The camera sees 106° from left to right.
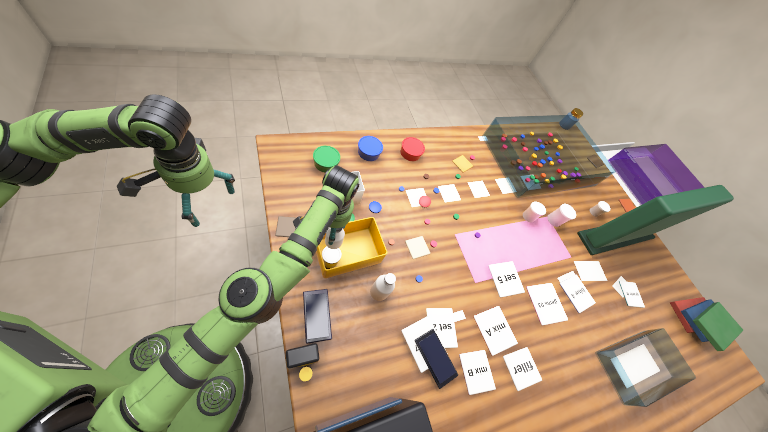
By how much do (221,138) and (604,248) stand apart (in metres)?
2.354

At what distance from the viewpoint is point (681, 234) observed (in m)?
2.427

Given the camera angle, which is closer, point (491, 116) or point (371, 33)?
point (371, 33)

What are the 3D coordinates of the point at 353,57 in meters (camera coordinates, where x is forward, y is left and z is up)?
(2.802, 0.292, 1.515)

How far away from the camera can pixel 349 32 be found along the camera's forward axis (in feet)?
8.467

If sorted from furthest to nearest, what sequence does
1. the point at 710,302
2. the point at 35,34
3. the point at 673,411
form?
the point at 35,34
the point at 710,302
the point at 673,411

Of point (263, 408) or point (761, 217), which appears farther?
point (761, 217)

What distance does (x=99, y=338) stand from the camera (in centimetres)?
136.0

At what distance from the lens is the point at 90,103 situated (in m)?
1.923

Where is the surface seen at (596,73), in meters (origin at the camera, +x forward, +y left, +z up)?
(2.857, -2.072, 1.389)

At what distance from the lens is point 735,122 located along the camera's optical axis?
2062mm

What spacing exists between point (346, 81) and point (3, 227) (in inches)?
91.80

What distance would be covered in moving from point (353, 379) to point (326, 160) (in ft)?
2.580

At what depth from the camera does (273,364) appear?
58.05 inches

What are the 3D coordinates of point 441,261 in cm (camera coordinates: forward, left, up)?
(113.9, -22.4, -17.7)

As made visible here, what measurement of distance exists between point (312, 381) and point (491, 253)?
812mm

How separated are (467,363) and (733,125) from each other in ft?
8.870

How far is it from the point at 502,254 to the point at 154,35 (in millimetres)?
2840

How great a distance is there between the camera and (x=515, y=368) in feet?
3.282

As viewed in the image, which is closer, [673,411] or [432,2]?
[673,411]

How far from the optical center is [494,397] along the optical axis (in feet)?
3.107

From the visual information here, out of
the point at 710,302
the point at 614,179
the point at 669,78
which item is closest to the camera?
the point at 710,302

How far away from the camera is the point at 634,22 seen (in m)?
2.520
